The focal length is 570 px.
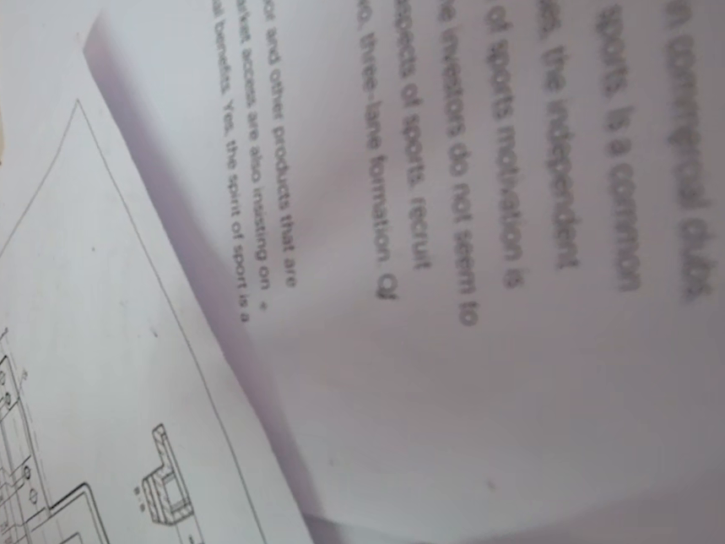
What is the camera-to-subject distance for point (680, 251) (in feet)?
0.27

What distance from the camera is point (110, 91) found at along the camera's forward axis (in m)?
0.14

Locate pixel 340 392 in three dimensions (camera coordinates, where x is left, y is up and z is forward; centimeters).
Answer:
(0.4, -2.0, 10.4)

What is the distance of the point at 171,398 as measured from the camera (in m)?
0.13

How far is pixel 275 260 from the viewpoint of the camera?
111 mm

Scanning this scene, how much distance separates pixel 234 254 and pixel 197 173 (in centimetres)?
2.0

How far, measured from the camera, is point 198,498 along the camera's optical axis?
0.12 metres

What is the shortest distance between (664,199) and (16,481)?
0.19 meters

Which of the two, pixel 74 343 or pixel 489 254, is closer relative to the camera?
pixel 489 254

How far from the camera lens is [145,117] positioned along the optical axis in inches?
5.14

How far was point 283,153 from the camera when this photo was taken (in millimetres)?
110

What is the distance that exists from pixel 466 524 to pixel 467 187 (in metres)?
0.05

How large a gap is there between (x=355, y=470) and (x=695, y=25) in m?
0.07

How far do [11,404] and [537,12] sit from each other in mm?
177

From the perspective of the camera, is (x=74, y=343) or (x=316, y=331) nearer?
(x=316, y=331)

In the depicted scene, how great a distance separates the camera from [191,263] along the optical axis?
0.402 ft

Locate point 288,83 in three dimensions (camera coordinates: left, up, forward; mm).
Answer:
(15, 33, 110)

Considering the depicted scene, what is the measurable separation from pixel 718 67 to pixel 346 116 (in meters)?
0.05

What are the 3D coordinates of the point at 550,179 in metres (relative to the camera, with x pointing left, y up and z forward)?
(-0.023, 0.011, 0.088)

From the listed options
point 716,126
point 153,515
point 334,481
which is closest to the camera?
point 716,126

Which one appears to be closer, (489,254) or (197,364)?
(489,254)

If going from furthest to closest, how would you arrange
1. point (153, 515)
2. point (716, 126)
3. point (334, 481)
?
point (153, 515), point (334, 481), point (716, 126)

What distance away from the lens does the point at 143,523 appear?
13.1cm
